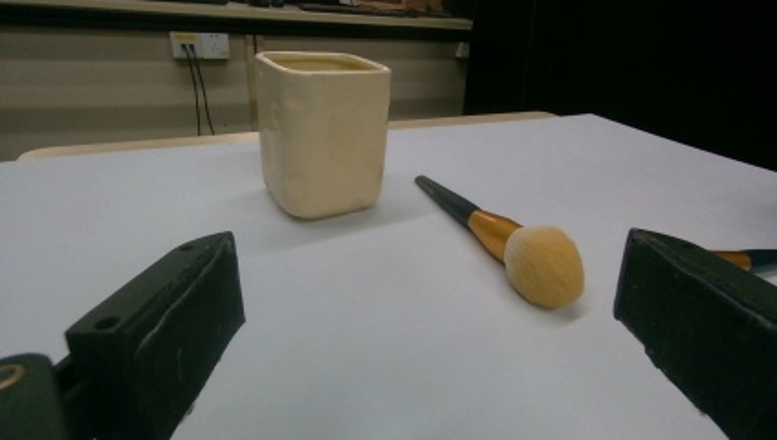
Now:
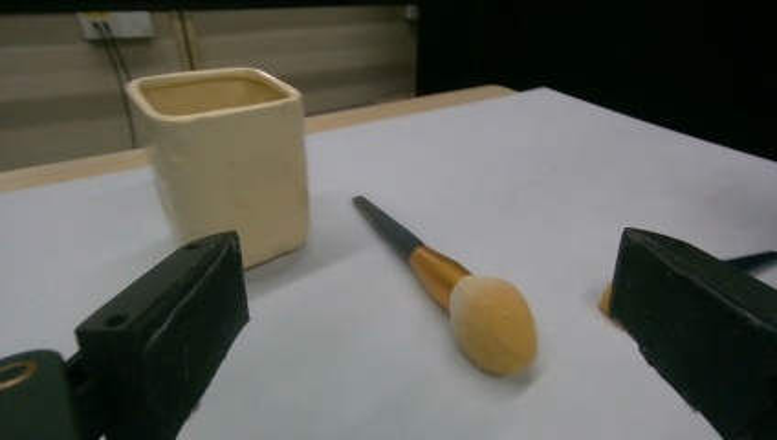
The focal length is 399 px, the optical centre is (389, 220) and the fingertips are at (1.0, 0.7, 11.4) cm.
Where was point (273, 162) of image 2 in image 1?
[364, 122]
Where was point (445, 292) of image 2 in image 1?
[501, 243]
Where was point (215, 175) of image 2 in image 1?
[320, 125]
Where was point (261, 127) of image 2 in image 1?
[359, 90]
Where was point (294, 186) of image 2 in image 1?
[376, 147]
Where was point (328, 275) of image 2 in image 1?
[396, 229]
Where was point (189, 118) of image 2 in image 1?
[309, 73]
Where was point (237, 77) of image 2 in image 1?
[334, 61]
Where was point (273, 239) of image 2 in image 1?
[352, 192]
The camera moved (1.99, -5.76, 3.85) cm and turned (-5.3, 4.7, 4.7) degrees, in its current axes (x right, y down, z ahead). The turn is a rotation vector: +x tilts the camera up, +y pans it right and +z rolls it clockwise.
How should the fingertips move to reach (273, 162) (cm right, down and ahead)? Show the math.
Same point in image 1: (364, 122)
Lens distortion: small
With the camera's turn undone = (364, 122) rotated by (5.3, -4.7, -4.7) degrees = (320, 85)
Disparity in y = 85 - 162 = -77 px
Pixels from centre = 85 - 220 = -135 px
Depth = (focal length * move down - pixels from centre * move ahead) / disparity = (399 * (-5.76) - (-135) * 3.85) / (-77) = (-2298.24 - (-519.75)) / (-77) = -1778.49 / (-77) = 23.1 cm
Right of the camera = (x - centre x) * depth / focal length = (273 - 389) * 23.1 / 399 = -6.7 cm
Down from the camera = (y - centre y) * depth / focal length = (162 - 220) * 23.1 / 399 = -3.4 cm
From the fingertips = (right, down, depth) - fingertips = (-6.7, -3.4, 23.1) - (1.0, 0.7, 11.4) = (-7.7, -4.1, 11.7) cm
Is that point where the fingertips would close? no
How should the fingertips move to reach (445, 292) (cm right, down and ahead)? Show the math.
Same point in image 1: (501, 243)
Lens distortion: small
With the camera's turn undone = (501, 243) rotated by (5.3, -4.7, -4.7) degrees = (466, 198)
Disparity in y = 198 - 292 = -94 px
Pixels from centre = 198 - 220 = -22 px
Depth = (focal length * move down - pixels from centre * move ahead) / disparity = (399 * (-5.76) - (-22) * 3.85) / (-94) = (-2298.24 - (-84.7)) / (-94) = -2213.54 / (-94) = 23.5 cm
Right of the camera = (x - centre x) * depth / focal length = (445 - 389) * 23.5 / 399 = 3.3 cm
Down from the camera = (y - centre y) * depth / focal length = (292 - 220) * 23.5 / 399 = 4.2 cm
From the fingertips = (right, down, depth) - fingertips = (3.3, 4.2, 23.5) - (1.0, 0.7, 11.4) = (2.3, 3.5, 12.1) cm
Is that point where the fingertips would close? no
